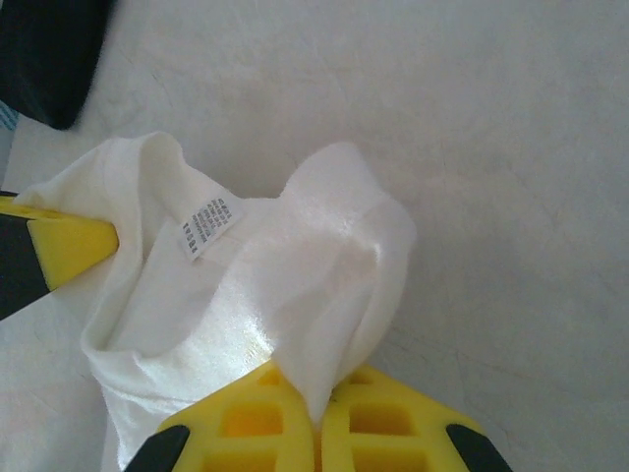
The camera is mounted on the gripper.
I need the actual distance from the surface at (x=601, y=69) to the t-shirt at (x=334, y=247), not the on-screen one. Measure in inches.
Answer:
5.1 in.
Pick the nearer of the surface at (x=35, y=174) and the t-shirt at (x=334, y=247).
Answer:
The t-shirt at (x=334, y=247).
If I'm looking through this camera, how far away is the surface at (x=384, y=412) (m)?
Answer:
0.071 m.
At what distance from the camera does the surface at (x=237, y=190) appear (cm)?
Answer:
23.9 cm.
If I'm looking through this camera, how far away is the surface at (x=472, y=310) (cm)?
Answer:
15.0 cm.
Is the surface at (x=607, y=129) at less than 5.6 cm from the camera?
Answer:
No.
